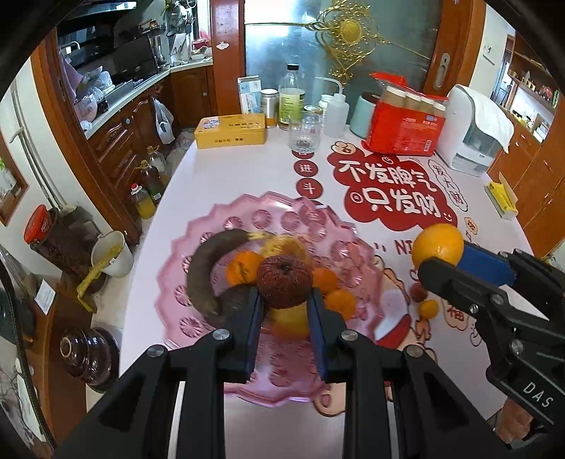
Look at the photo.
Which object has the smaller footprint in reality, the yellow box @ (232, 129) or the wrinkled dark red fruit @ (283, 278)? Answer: The wrinkled dark red fruit
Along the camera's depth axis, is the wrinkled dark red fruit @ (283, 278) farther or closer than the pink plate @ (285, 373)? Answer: Closer
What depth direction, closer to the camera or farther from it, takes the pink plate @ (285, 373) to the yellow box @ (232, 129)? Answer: Farther
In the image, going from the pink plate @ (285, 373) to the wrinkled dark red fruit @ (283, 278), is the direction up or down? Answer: Up
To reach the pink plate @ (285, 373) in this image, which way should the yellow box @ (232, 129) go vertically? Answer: Down
